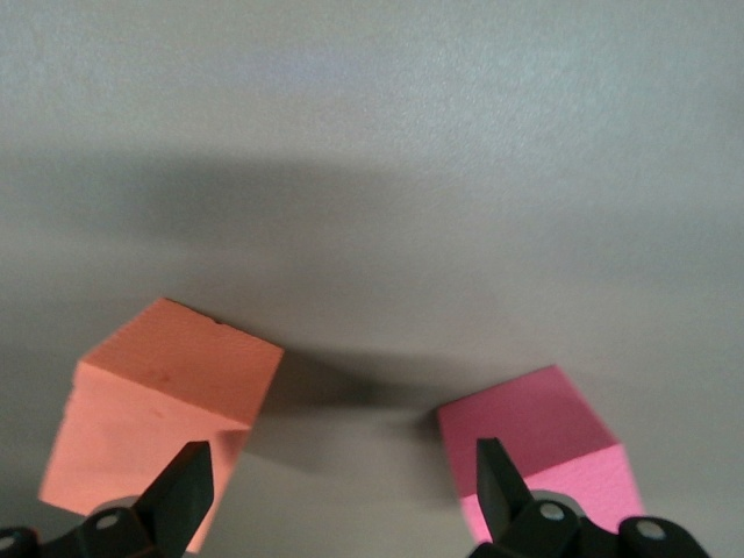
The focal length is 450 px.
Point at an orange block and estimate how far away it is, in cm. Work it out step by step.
Location: (177, 378)
Opposite edges: (73, 386), (238, 456)
Span in pixels = sqrt((238 - 73)**2 + (456 - 386)**2) = 179 px
Real span ~ 5.8 cm
Depth = focal length * real span / span in pixels = 450 * 5.8 / 179 = 14.6 cm
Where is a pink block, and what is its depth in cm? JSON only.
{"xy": [564, 452], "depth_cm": 16.0}
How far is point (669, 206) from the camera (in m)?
0.185
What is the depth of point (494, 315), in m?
0.199
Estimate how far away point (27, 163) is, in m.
0.180
